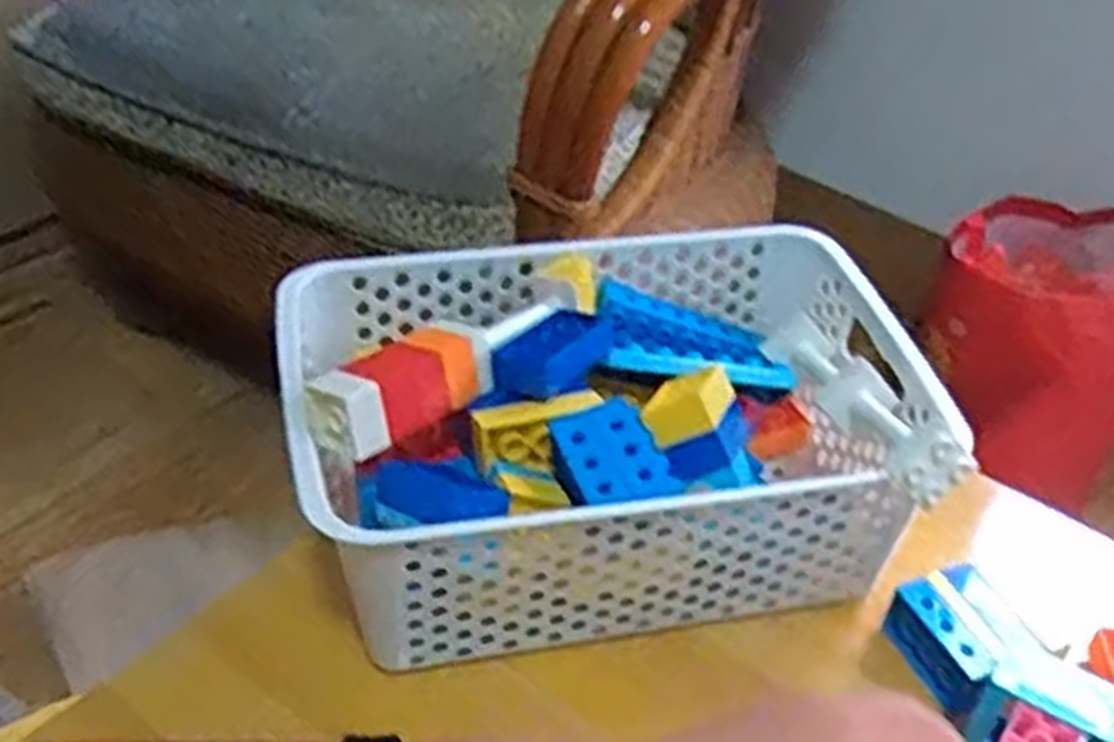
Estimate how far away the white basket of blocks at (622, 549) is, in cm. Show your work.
Edge pixels: (291, 488), (944, 386)
Actual size ~ 34.1 cm
Apparent size = sqrt((944 - 291)**2 + (488 - 386)**2) = 661 px
Focal length ~ 1160 px
Distance = focal length * actual size / apparent size = 1160 * 34.1 / 661 = 59.8 cm
